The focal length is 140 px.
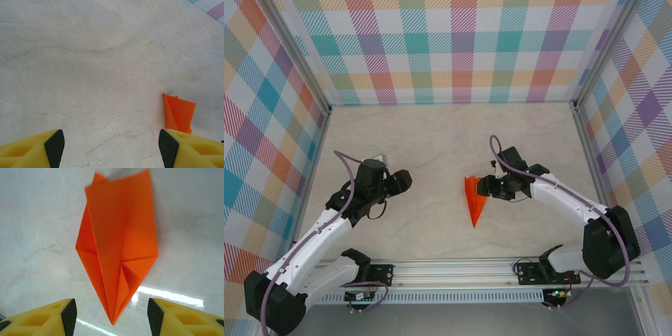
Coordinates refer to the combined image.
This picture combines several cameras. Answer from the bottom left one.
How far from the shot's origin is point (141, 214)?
0.159 meters

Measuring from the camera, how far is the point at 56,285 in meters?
0.251

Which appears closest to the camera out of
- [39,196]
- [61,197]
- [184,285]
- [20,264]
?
[184,285]

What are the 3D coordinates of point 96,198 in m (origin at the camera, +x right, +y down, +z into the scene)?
(-0.014, -0.047, 0.124)

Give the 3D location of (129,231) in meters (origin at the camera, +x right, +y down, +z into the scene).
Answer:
(0.021, -0.024, 0.167)

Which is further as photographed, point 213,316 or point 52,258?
point 52,258

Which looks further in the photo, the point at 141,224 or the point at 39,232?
the point at 39,232

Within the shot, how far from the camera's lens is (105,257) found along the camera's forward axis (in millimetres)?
150

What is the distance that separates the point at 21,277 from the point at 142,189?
29.6 centimetres

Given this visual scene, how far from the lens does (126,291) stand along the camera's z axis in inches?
6.29

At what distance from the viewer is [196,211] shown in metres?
0.139

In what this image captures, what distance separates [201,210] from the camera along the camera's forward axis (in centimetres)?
13.7

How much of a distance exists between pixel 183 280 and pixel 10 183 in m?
0.329

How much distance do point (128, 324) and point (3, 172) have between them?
348 mm

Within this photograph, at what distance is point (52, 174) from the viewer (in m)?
0.210

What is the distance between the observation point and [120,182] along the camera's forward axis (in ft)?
0.468

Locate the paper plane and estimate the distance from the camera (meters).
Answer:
[118, 245], 0.163 meters

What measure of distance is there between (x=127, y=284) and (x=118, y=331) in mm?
93
